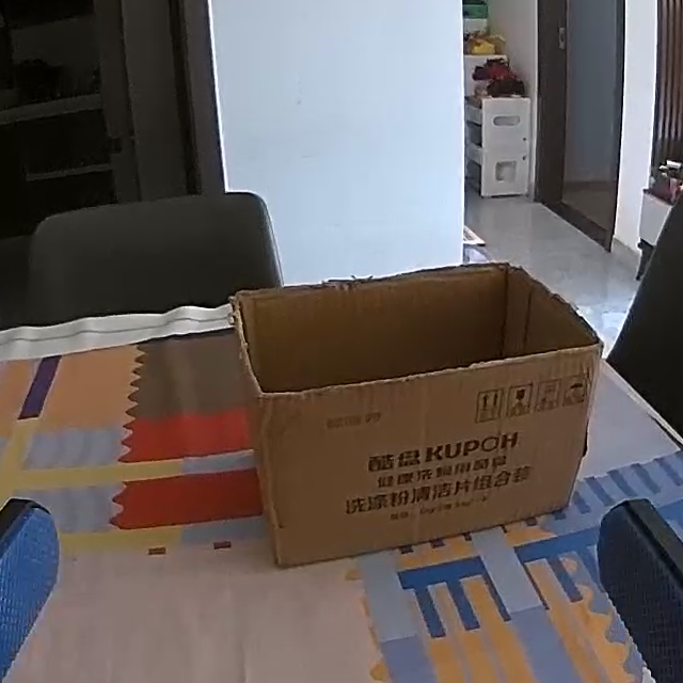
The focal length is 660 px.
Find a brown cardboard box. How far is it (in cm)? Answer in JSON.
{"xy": [427, 403], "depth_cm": 39.2}
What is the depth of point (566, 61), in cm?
337.8
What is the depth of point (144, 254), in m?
0.927
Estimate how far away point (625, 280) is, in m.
2.643
